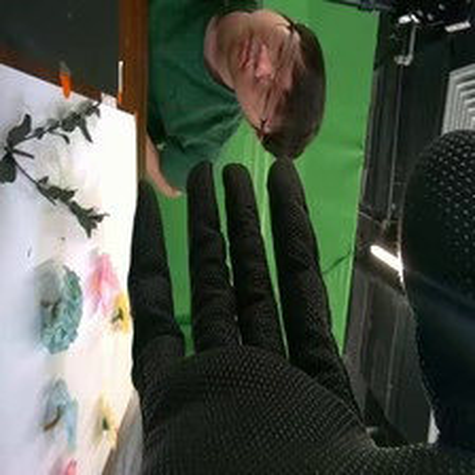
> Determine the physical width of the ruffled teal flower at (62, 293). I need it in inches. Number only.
1.4
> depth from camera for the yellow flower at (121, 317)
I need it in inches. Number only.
14.7
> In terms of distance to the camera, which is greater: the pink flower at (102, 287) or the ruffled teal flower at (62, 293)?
pink flower
